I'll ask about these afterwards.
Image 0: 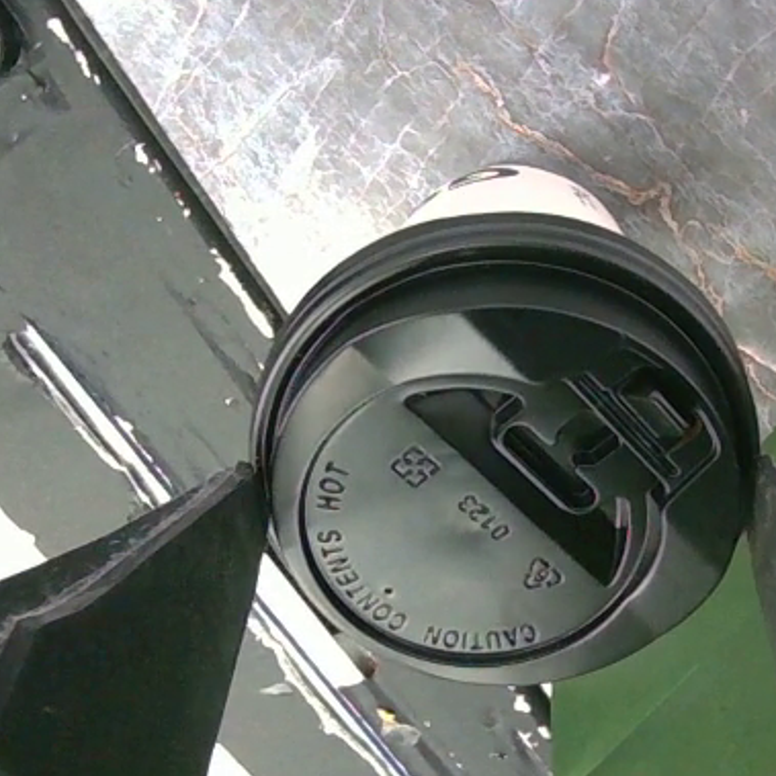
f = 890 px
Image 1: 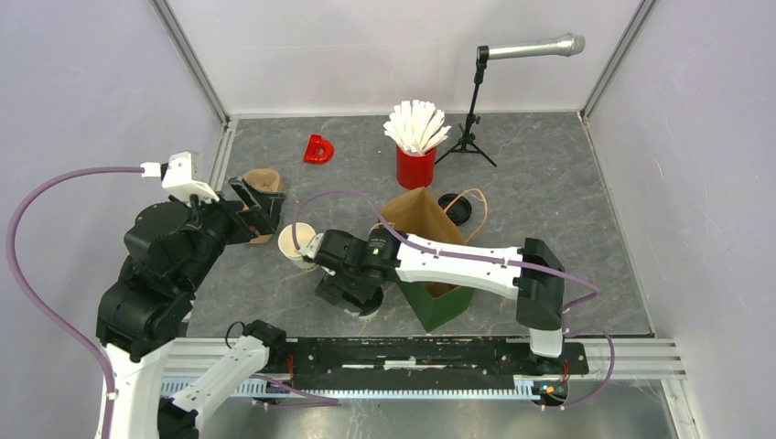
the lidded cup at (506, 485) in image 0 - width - 8.3 centimetres
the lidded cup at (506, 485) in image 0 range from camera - 14.1 centimetres
